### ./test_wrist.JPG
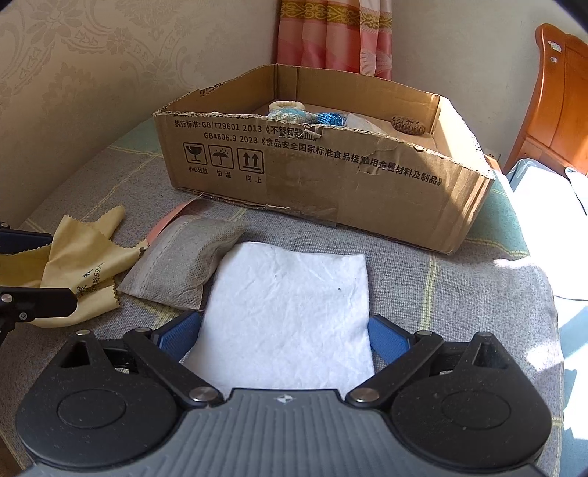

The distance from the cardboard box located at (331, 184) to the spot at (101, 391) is 167 millimetres.
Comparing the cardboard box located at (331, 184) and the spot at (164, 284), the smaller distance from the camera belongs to the spot at (164, 284).
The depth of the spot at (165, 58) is 347 millimetres.
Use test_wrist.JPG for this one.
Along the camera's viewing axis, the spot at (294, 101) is 318 millimetres out.
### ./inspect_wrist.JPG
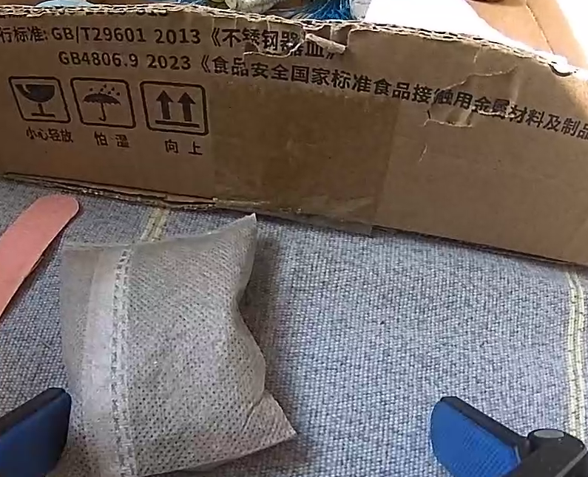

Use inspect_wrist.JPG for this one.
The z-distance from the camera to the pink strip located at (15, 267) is 172 millimetres.
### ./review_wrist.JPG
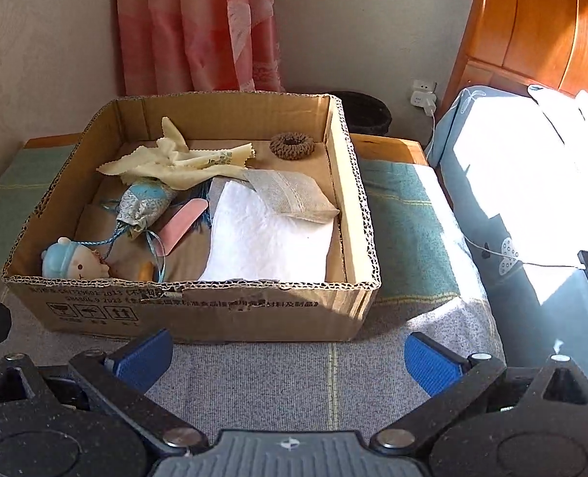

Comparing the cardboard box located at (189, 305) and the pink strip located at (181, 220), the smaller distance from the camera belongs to the cardboard box.
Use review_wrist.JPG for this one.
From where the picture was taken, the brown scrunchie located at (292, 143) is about 387 millimetres away.
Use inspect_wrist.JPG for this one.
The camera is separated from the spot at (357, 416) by 150 millimetres.
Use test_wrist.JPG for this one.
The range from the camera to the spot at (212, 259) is 163 millimetres.
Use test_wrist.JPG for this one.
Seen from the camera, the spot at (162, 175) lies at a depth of 252 millimetres.
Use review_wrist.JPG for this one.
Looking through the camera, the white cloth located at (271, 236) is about 283 millimetres away.
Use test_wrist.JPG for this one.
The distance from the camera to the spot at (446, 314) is 156 millimetres.
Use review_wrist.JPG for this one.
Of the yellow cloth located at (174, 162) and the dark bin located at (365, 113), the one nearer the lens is the yellow cloth.
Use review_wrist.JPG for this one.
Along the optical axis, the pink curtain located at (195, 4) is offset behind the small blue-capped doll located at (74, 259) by 380 millimetres.
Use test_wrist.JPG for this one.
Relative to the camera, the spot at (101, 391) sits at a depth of 53 millimetres.
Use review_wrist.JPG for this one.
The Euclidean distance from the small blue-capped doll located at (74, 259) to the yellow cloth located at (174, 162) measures 137 millimetres.
